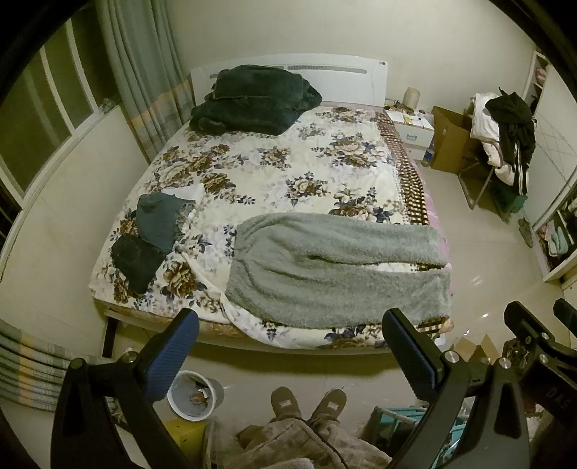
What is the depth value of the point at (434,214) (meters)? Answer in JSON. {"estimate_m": 0.962}
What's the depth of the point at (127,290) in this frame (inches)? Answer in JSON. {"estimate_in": 32.1}
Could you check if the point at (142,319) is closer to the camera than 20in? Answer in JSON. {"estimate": false}
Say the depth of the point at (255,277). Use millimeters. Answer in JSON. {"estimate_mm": 811}
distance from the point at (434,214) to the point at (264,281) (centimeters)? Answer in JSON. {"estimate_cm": 91.4}
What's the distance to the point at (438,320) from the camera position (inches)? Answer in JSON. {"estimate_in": 27.3}
